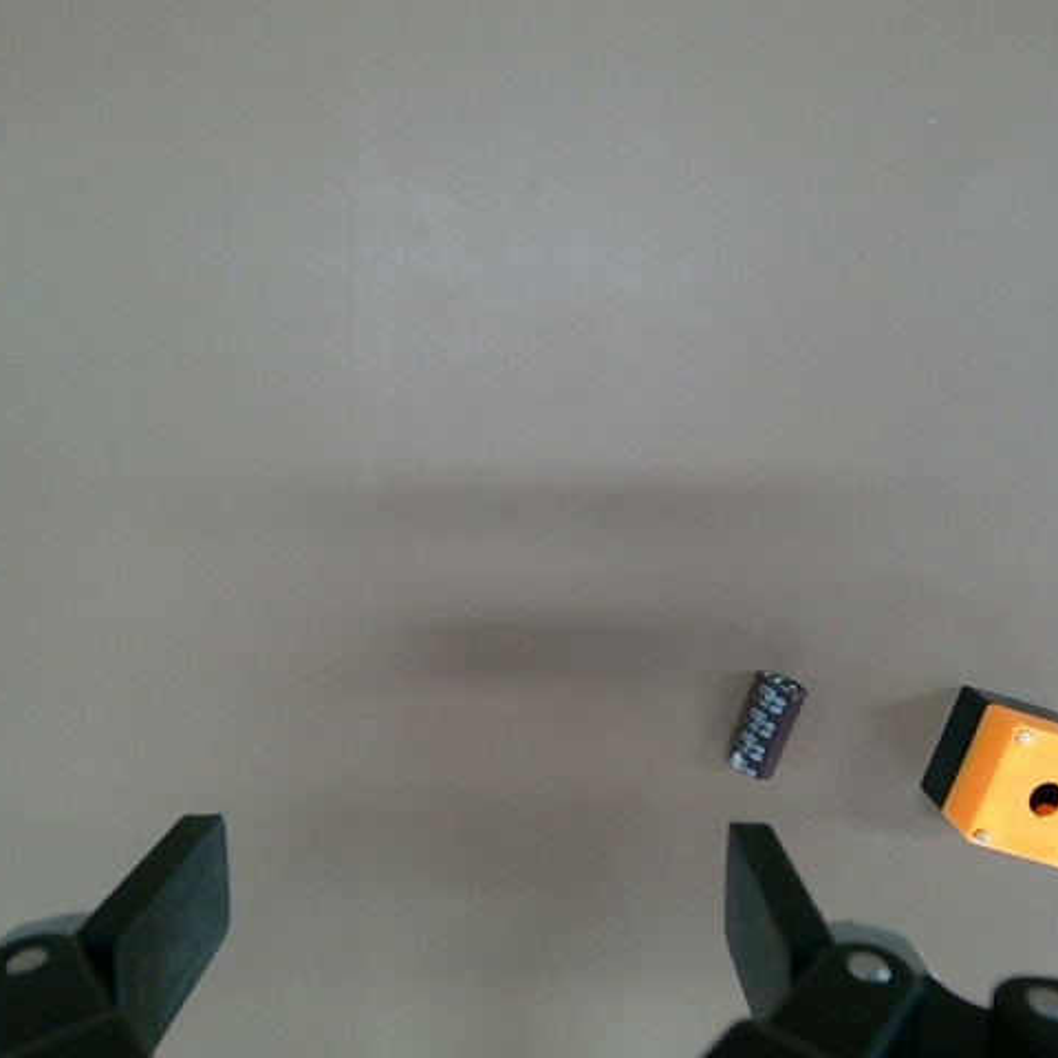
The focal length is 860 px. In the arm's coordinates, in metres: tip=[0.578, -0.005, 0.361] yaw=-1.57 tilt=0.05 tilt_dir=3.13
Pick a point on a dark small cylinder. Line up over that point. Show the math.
Dark small cylinder: pixel (770, 721)
Going straight down, the gripper lands at: (517, 532)
Error right in the image ≈ 0.152 m
Error up in the image ≈ -0.115 m
Image right, in the arm's axes = (cos(yaw), sin(yaw)) = (cos(-1.57), sin(-1.57)) = (0.001, -1.000)
Image up, in the arm's axes = (-sin(yaw), cos(yaw)) = (1.000, 0.001)
Move = error right × image right + error up × image up = 0.152 × (0.001, -1.000) + (-0.115) × (1.000, 0.001) = (-0.115, -0.152) m
Goal = tip + move = (0.578, -0.005) + (-0.115, -0.152) = (0.463, -0.157) m
Distance to move = √((-0.115)² + (-0.152)²) = 0.191 m
Already lined up (within 0.02 m)? 0.191 ≥ 0.02, so no
